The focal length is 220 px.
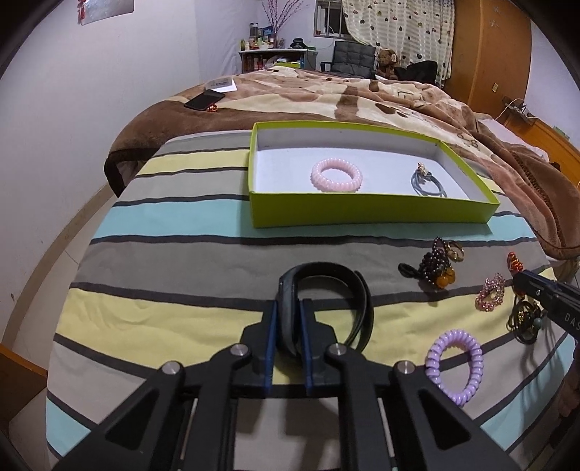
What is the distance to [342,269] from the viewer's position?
13.4 centimetres

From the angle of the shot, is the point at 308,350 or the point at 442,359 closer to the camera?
the point at 308,350

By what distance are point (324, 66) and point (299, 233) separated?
2.480 meters

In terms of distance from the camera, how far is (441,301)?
0.420 feet

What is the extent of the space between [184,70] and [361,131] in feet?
5.810

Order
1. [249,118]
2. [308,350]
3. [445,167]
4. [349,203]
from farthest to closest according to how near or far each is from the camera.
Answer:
[249,118] > [445,167] > [349,203] > [308,350]

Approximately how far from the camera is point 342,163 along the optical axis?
220 millimetres

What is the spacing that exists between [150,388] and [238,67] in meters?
2.623

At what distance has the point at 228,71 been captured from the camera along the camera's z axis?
1.626 meters

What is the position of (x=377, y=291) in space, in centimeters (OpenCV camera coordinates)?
(5.9, 2.8, 13.5)

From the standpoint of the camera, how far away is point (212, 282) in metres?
0.138

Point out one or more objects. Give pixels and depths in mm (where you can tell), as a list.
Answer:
- pink coil tie [336, 176]
- green box [373, 214]: 166 mm
- striped cover [181, 261]: 147 mm
- black wristband [326, 270]: 135 mm
- grey flower tie [428, 181]

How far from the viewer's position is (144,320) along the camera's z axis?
0.116m

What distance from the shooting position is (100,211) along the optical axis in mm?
973

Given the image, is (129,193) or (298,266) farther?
(129,193)

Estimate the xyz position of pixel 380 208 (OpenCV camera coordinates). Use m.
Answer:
(0.073, -0.031, 0.162)

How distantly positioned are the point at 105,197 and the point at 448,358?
157.8cm

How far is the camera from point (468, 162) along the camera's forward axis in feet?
0.939
